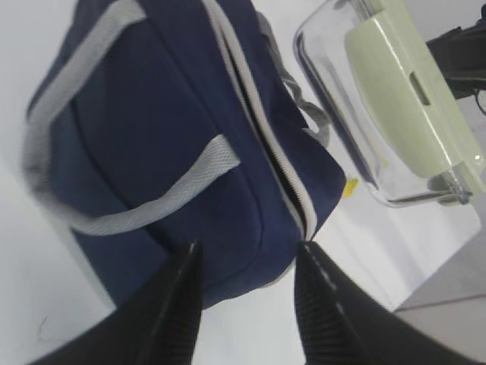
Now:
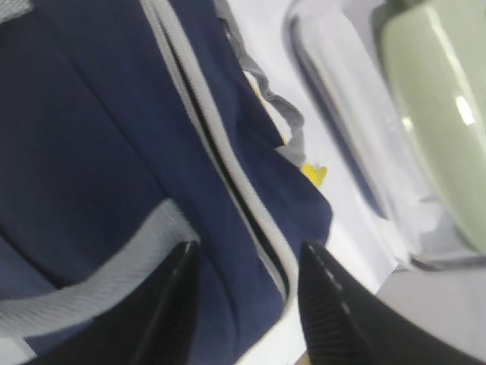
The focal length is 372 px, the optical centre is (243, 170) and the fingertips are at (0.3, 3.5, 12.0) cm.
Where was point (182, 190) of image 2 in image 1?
[230, 132]
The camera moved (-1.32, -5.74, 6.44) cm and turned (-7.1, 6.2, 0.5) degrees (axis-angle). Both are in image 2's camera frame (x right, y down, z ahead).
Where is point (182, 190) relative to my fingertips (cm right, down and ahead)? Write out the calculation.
In image 1: (230, 132)
Lens distortion: small
Corrected for the turn = (230, 132) rotated by (7.1, -6.2, -0.5) degrees = (188, 84)
Disparity in y = 84 - 190 = -106 px
Pixels from centre = 84 - 170 = -86 px
Depth = (focal length · move down - pixels from centre · move ahead) / disparity = (372 · (-5.74) - (-86) · 6.44) / (-106) = (-2135.28 - (-553.84)) / (-106) = -1581.44 / (-106) = 14.9 cm
Right of the camera = (x - centre x) · depth / focal length = (182 - 243) · 14.9 / 372 = -2.4 cm
Down from the camera = (y - centre y) · depth / focal length = (190 - 170) · 14.9 / 372 = 0.8 cm
Offset = (right, down, depth) - fingertips = (-2.4, 0.8, 14.9) - (0.3, 3.5, 12.0) = (-2.7, -2.7, 2.9) cm
Between the fingers? no
